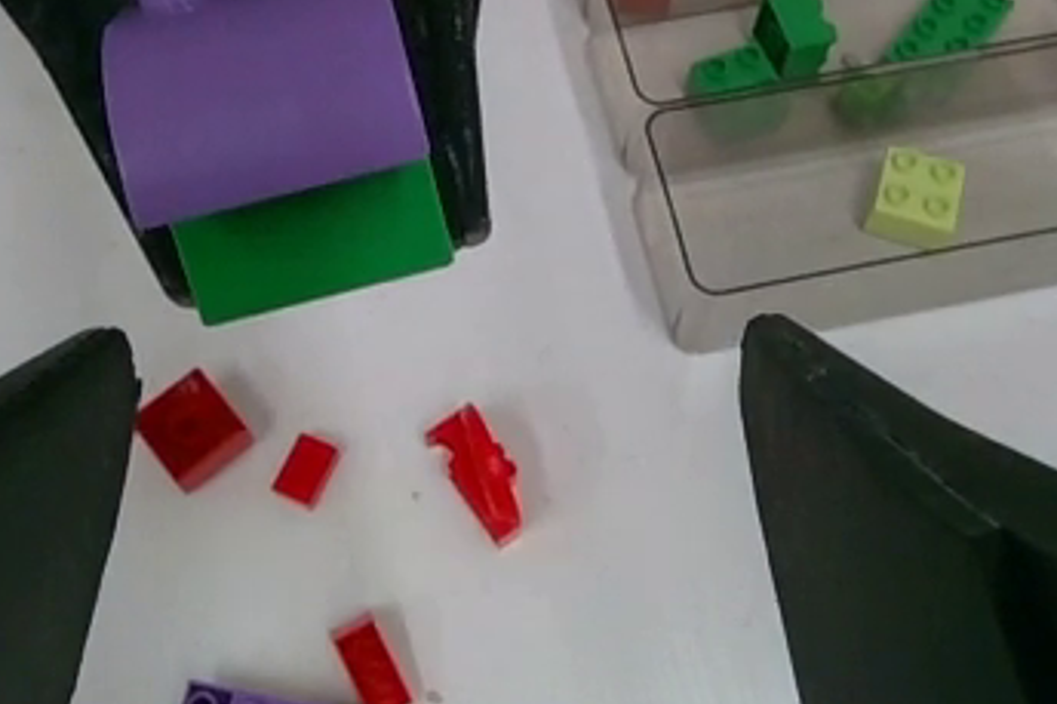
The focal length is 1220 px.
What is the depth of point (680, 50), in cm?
53.8
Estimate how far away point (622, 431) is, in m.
0.458
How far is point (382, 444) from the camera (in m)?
0.456
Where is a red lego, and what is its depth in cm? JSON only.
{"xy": [188, 422], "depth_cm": 44.0}
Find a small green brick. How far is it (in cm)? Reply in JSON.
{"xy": [791, 29], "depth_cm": 50.4}
